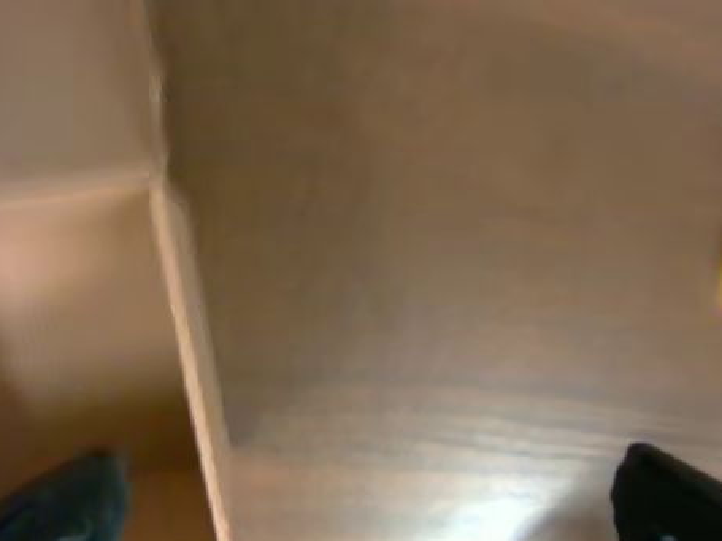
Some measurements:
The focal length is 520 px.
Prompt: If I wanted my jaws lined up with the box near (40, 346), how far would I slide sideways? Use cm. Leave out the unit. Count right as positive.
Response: -16.5

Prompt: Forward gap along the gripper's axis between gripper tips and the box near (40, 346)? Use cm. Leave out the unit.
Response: 13.9

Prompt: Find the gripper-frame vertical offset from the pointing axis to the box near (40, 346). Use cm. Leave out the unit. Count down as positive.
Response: 6.3

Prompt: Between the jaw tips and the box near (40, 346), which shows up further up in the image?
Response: the box near (40, 346)

